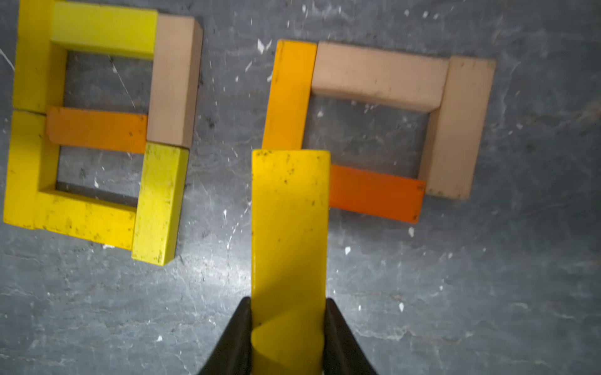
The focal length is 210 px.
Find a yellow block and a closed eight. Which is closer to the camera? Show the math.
Yellow block: at (288, 227), depth ≈ 7.9 cm
Closed eight: at (97, 129), depth ≈ 16.9 cm
Depths: 7.9 < 16.9
Answer: yellow block
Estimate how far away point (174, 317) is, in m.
0.18
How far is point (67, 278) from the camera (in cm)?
19.3
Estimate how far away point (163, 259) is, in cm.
16.9
